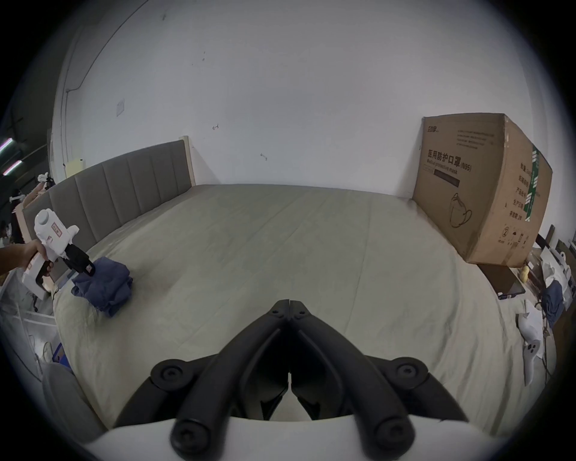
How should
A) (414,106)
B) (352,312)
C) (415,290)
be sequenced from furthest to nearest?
(414,106), (415,290), (352,312)

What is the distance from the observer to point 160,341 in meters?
0.21

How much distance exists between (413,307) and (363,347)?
147 millimetres

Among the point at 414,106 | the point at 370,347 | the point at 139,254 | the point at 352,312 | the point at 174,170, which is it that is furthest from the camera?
the point at 174,170

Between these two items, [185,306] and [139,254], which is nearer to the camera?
[185,306]

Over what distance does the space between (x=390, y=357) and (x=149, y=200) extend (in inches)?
46.72

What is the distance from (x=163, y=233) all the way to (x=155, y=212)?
0.31 meters

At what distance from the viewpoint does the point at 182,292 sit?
312mm

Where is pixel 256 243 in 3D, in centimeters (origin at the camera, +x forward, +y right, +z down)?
(47.2, -8.9, 3.5)

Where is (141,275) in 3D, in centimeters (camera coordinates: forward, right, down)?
(34.3, -39.9, 12.0)

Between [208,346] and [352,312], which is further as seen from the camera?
[352,312]

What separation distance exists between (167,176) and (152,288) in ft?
2.84

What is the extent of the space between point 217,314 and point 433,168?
100.8 cm

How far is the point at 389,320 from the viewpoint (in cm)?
25.1

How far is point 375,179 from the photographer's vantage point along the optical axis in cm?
87.6

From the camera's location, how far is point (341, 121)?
0.76 meters

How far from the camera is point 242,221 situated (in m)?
0.59

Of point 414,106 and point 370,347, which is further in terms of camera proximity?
point 414,106

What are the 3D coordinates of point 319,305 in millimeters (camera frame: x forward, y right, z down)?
(295, 59, 140)

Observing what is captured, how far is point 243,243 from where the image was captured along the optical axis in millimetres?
474

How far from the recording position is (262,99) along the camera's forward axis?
780mm

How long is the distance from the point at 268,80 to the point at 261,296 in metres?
1.05

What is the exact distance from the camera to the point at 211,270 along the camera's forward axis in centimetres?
37.8
